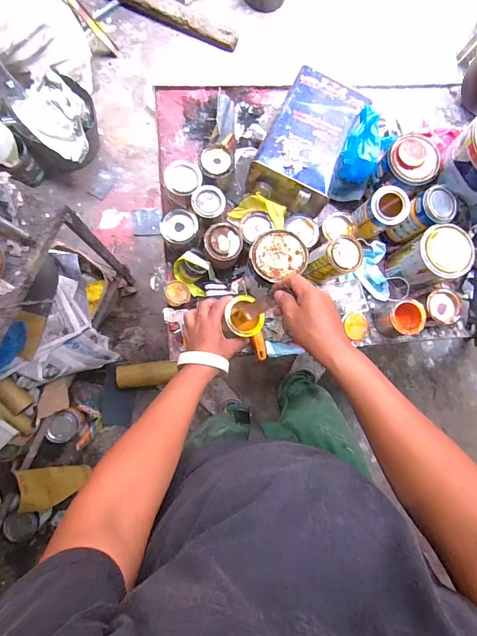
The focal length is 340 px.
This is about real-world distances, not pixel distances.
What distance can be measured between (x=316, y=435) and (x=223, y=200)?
486 mm

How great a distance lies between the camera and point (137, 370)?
4.421 ft

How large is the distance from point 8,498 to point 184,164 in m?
1.205

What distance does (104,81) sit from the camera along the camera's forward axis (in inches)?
61.51

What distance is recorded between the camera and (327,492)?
0.342 meters

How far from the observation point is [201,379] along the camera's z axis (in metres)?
0.540

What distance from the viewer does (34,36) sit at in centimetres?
123.8

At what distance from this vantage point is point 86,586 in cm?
25.9

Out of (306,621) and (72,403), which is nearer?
(306,621)

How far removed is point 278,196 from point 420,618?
0.680 metres

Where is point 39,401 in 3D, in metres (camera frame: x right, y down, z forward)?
(-0.668, 0.282, 1.155)

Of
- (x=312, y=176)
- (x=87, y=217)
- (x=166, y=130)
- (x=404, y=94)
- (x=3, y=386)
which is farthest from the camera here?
(x=87, y=217)

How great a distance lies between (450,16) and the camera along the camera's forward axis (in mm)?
1726

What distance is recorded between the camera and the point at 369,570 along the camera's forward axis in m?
0.272

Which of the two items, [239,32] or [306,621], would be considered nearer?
[306,621]

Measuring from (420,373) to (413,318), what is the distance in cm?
89.2

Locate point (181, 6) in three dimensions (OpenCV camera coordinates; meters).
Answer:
(-0.256, -1.404, 1.550)

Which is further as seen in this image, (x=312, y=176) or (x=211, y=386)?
(x=211, y=386)

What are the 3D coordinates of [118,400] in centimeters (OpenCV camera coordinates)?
(-46.7, 31.9, 133.4)

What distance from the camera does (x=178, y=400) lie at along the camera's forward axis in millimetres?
488

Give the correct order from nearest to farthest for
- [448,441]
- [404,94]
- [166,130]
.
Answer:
[448,441]
[166,130]
[404,94]

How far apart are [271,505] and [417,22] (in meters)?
2.378

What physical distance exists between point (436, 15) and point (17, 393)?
2539 mm
